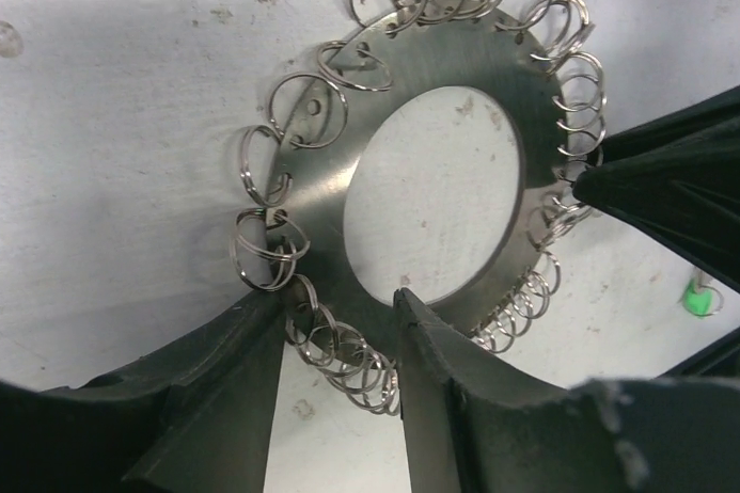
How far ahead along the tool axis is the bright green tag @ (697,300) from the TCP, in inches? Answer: 3.9
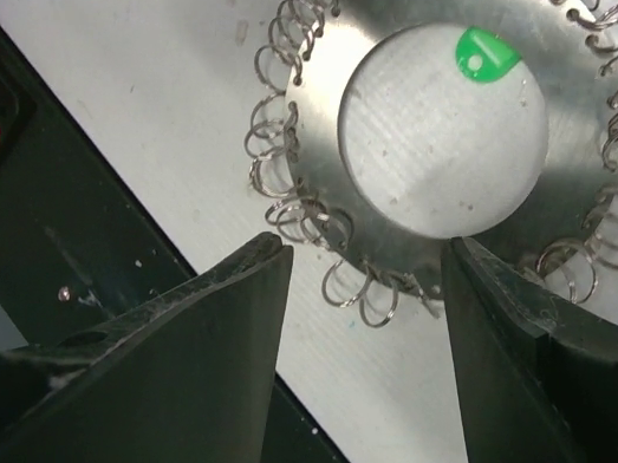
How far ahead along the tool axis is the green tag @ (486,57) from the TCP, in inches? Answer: 3.2
